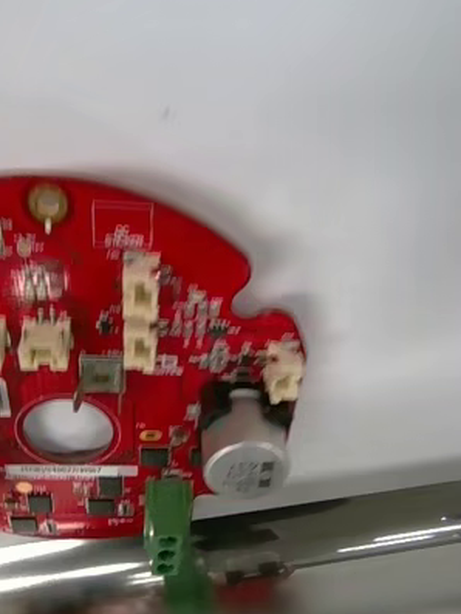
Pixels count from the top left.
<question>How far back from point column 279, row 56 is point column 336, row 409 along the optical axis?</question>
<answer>3.1cm.</answer>
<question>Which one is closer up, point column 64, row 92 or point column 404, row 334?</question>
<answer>Point column 64, row 92.</answer>
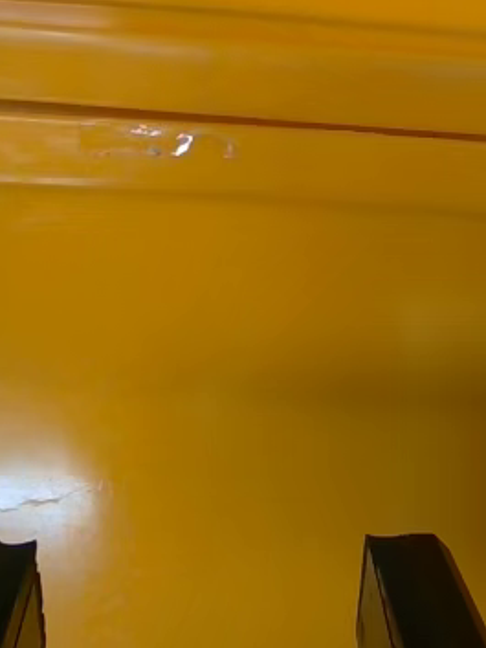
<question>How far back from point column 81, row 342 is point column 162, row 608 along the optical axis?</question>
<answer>4.6cm.</answer>
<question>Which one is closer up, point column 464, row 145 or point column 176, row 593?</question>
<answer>Point column 464, row 145.</answer>
